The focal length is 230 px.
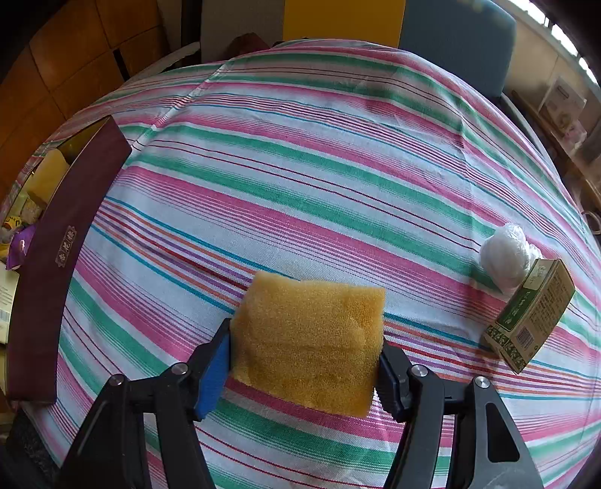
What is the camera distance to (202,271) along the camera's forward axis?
0.132 m

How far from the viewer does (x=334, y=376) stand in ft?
0.283

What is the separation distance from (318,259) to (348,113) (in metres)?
0.168

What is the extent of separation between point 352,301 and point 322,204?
81mm

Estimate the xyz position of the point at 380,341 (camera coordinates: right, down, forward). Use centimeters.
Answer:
(3.4, 3.3, 8.9)

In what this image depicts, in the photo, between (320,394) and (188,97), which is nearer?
(320,394)

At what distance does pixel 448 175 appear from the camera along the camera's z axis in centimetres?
16.9

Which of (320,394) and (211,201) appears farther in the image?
(211,201)

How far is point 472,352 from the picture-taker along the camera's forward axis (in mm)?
112

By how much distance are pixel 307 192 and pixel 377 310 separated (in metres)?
0.098

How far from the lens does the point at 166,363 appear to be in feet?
0.357

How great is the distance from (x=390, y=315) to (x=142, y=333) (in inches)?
5.90

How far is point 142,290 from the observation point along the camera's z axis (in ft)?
0.412

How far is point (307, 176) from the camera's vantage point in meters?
0.162

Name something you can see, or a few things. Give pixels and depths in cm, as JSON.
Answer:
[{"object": "yellow sponge", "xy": [309, 342], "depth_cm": 9.0}, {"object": "striped cloth", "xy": [300, 169], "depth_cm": 16.5}]

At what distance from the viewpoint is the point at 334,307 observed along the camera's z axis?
0.094 metres

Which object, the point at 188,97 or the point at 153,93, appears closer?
the point at 188,97

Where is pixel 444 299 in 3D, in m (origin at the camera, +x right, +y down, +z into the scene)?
(0.094, 0.023, 0.127)
